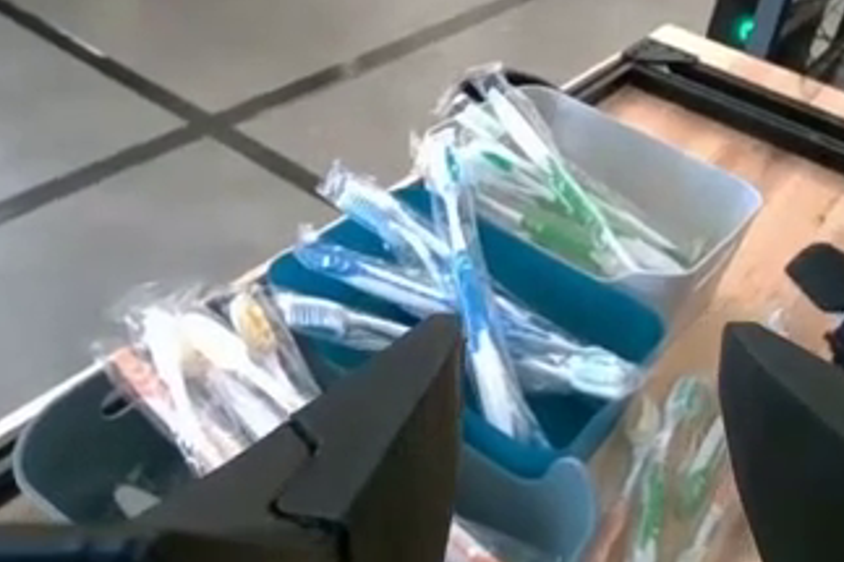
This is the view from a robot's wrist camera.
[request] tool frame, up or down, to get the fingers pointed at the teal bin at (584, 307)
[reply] Down.
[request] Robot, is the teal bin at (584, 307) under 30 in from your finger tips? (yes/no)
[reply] Yes.
